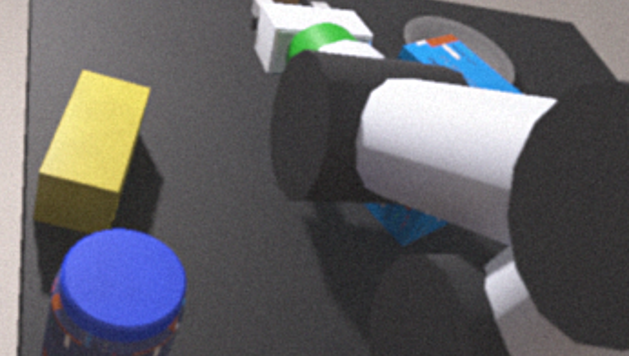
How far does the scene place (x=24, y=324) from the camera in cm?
54.2

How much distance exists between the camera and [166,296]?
438 mm

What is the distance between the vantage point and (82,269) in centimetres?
43.1

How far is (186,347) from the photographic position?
1.881 feet

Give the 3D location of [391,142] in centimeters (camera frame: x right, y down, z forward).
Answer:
(4.6, -2.1, 45.6)

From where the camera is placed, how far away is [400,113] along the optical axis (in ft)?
1.504

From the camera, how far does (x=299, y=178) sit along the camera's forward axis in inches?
20.43

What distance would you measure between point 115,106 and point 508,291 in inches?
15.70

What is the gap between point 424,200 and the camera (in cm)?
44.3

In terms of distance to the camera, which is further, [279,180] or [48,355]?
[279,180]

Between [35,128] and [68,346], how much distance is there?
0.306 meters

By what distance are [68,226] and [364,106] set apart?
0.273 m

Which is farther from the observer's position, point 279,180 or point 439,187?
point 279,180

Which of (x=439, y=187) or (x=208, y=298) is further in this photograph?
(x=208, y=298)

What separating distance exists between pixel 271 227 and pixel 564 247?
1.306ft

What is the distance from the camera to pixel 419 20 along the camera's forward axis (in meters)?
1.029

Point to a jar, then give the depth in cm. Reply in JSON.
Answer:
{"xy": [108, 335], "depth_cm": 41.7}

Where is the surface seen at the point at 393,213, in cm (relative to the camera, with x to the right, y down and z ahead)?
(7.4, 3.3, 72.5)
